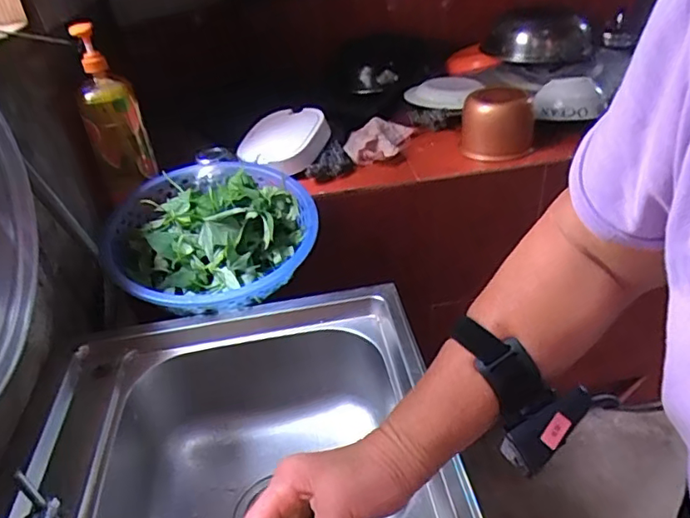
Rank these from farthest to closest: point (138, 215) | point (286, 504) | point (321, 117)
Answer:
point (321, 117) → point (138, 215) → point (286, 504)

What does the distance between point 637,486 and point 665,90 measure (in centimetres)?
126.0

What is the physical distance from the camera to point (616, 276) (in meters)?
0.408

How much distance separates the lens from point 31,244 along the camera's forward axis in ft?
1.809

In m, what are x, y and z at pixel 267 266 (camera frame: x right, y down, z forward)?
(-0.112, 0.010, 0.800)

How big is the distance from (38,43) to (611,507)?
53.73 inches

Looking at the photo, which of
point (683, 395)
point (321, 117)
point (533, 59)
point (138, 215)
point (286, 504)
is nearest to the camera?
point (683, 395)

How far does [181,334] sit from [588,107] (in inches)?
34.38

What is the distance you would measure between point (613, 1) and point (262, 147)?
1.148 metres

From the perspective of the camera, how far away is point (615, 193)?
1.033 ft

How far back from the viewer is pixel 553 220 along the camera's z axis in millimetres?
420

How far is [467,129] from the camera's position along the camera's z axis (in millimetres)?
1030

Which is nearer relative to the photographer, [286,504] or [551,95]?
[286,504]

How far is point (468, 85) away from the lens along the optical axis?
1.275 meters

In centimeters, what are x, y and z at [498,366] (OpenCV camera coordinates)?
(10.9, 7.6, 39.5)

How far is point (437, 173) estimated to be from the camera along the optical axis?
1.002 m

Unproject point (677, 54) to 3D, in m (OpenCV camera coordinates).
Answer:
(0.151, -0.093, 0.253)

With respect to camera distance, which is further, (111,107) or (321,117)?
(321,117)

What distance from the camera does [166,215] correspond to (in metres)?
0.808

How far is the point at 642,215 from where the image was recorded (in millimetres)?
302

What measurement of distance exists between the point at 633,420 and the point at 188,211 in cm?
123.2

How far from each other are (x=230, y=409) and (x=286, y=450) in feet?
0.313

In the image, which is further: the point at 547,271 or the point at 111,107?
the point at 111,107
